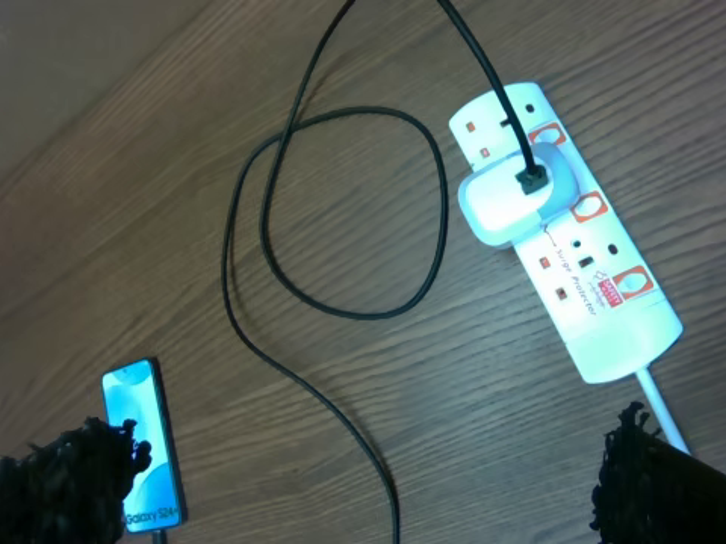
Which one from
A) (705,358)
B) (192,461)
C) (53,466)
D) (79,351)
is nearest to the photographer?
(53,466)

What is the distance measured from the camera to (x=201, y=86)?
49.0 centimetres

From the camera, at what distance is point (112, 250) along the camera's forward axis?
1.728ft

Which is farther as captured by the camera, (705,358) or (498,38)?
(498,38)

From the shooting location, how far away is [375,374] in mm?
389

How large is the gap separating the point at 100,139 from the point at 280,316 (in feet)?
1.023

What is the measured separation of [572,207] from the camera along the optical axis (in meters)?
0.312

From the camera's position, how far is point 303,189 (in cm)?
43.0

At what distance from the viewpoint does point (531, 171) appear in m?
0.286

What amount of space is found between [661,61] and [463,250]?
0.180 meters

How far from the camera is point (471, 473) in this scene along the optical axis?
0.352m

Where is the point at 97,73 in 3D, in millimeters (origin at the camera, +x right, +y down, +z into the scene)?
(-285, -214, 527)

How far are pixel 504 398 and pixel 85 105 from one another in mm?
545

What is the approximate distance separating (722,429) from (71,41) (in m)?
0.627

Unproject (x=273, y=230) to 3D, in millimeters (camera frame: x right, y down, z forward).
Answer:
(-80, -37, 441)

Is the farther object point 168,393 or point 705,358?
point 168,393

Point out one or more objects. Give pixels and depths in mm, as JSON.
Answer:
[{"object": "white socket", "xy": [587, 295], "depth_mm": 304}, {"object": "white adapter", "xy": [496, 209], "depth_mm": 300}, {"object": "phone", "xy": [161, 481], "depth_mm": 463}, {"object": "wooden worktop", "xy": [73, 182], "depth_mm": 563}, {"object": "charger", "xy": [345, 313], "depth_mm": 402}]

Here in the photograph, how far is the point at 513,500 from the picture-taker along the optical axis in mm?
338
